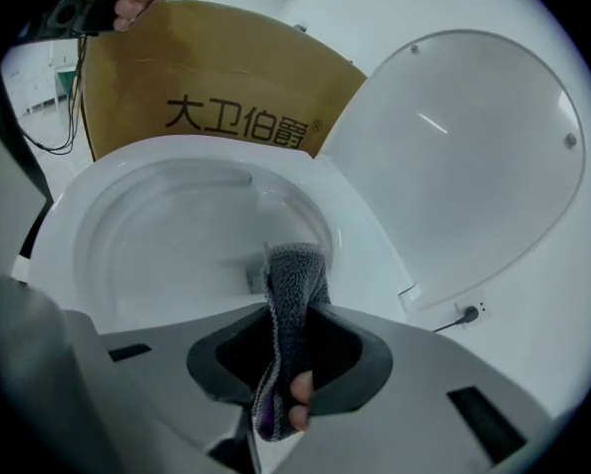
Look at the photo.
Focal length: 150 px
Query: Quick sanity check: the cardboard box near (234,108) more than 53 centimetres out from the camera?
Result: No.
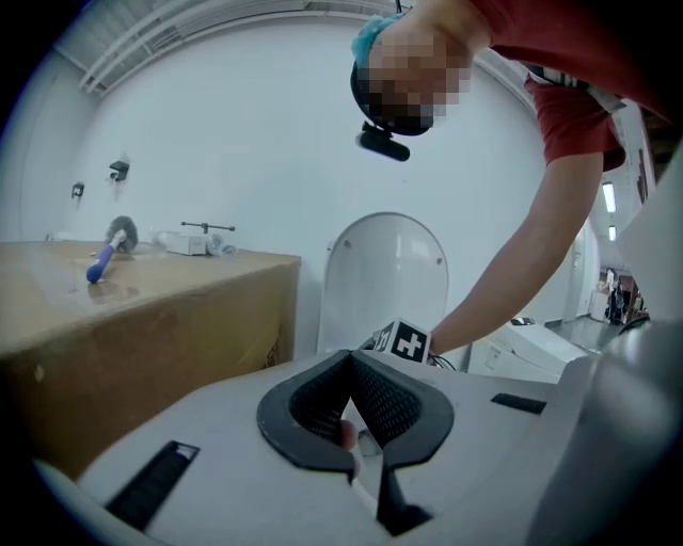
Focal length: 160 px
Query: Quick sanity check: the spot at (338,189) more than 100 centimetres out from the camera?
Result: No.
